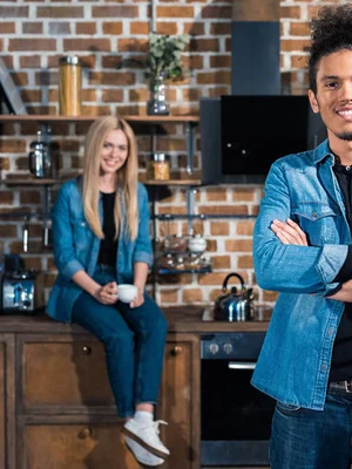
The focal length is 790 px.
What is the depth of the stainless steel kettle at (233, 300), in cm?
344.7
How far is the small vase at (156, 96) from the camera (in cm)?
369.5
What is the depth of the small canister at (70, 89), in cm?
362.1
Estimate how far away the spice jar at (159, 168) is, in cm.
366.2
